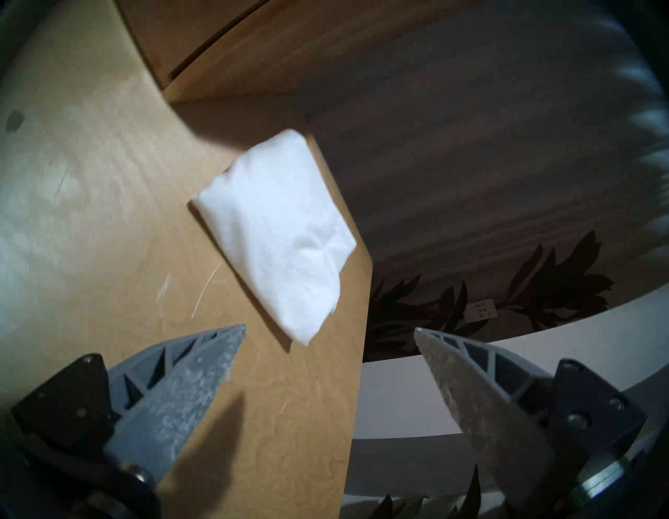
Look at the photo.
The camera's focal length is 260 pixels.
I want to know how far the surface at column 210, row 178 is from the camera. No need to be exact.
approx. 9 in

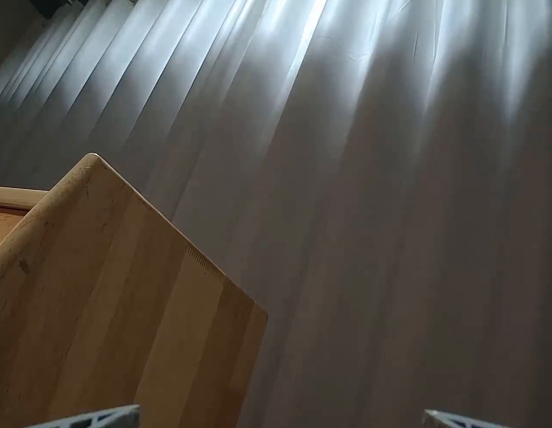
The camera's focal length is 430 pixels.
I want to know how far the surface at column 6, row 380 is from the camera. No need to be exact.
approx. 7 in

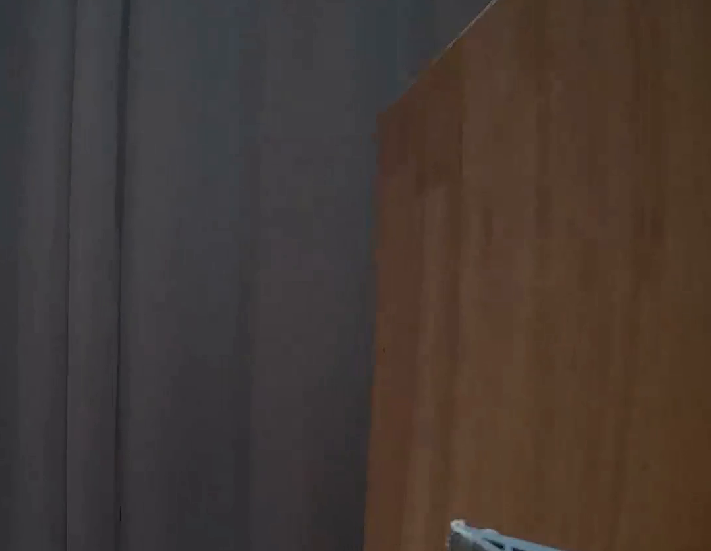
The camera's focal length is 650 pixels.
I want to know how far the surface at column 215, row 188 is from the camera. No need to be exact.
approx. 37 in

